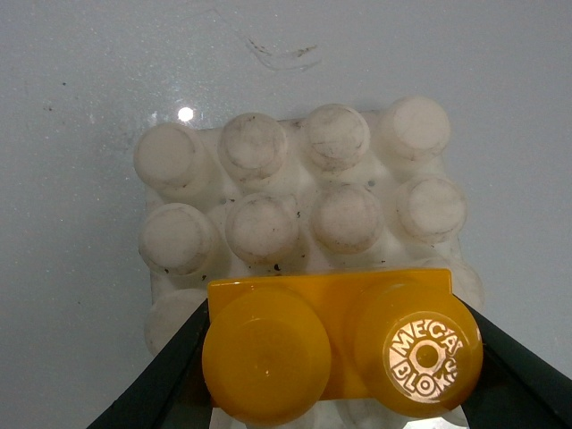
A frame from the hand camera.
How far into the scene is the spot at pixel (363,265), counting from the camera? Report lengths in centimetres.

approx. 12.6 centimeters

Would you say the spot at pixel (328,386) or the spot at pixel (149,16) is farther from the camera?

the spot at pixel (149,16)

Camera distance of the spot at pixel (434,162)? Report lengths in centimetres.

approx. 13.4 centimeters

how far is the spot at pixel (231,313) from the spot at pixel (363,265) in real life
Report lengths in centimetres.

approx. 6.6 centimeters

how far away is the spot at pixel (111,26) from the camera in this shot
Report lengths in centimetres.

approx. 16.9 centimeters

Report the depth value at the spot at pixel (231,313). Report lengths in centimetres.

approx. 7.2 centimeters

